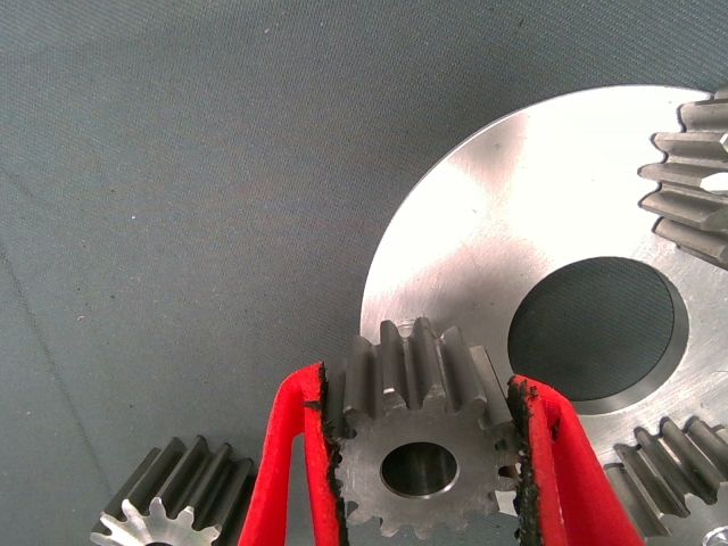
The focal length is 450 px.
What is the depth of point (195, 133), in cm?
13.0
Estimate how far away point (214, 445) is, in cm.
16.6
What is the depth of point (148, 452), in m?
0.169
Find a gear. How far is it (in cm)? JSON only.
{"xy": [420, 461], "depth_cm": 9.1}
